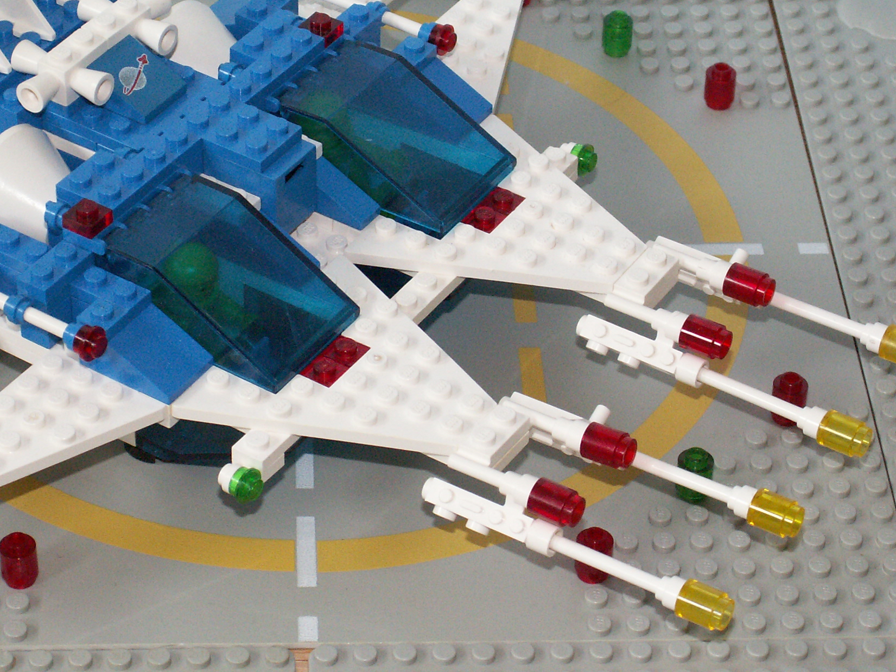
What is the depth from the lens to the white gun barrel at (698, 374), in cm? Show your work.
Opposite edges: (577, 323), (870, 444)
Actual span across the view ≈ 6.9 cm
Span in pixels = √((870 - 577)² + (444 - 323)²) = 317 px
Focal length ≈ 2740 px
Distance = focal length · actual span / span in pixels = 2740 · 6.9 / 317 = 59.6 cm
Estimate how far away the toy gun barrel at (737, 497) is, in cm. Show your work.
Opposite edges: (634, 457), (802, 524)
Actual span across the view ≈ 3.7 cm
Span in pixels = √((802 - 634)² + (524 - 457)²) = 181 px
Distance = focal length · actual span / span in pixels = 2740 · 3.7 / 181 = 56.0 cm
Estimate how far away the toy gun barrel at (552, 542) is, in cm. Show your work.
Opposite edges: (423, 487), (731, 616)
Actual span across the view ≈ 6.7 cm
Span in pixels = √((731 - 423)² + (616 - 487)²) = 334 px
Distance = focal length · actual span / span in pixels = 2740 · 6.7 / 334 = 55.0 cm
